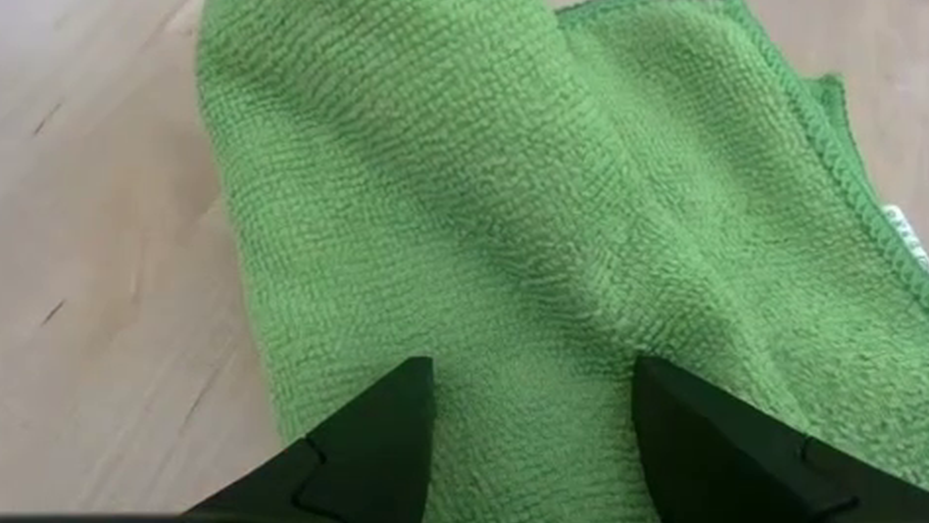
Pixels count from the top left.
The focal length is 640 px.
How far does the arm still need to advance before the fingertips are even with the green towel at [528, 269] in centimetres? Number only.
Answer: 1.2
Q: in the end effector's frame, how should the end effector translate to align with the green towel in centimetres? Number only. Count right and down as positive.
Answer: [-0.2, -1.6]
